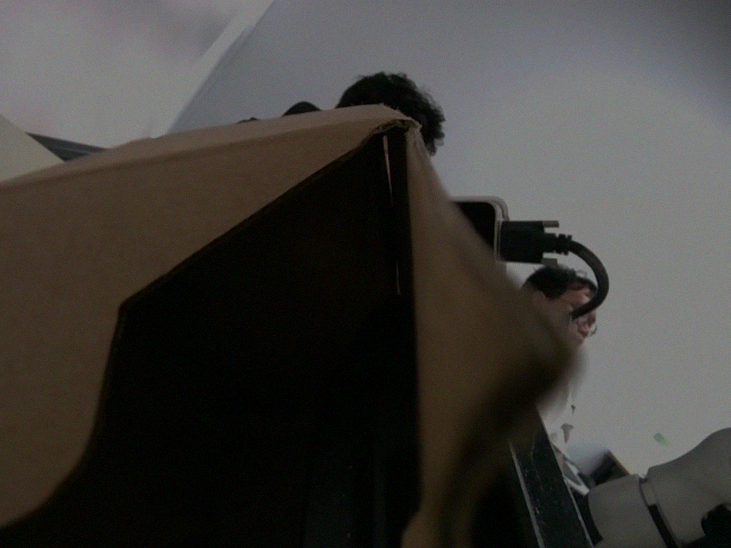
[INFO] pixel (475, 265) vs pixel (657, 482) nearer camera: pixel (475, 265)
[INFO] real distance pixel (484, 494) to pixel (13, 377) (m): 0.071
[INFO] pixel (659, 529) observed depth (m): 0.313
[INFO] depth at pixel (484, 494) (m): 0.060
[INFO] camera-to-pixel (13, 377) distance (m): 0.066
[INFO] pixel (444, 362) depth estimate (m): 0.064
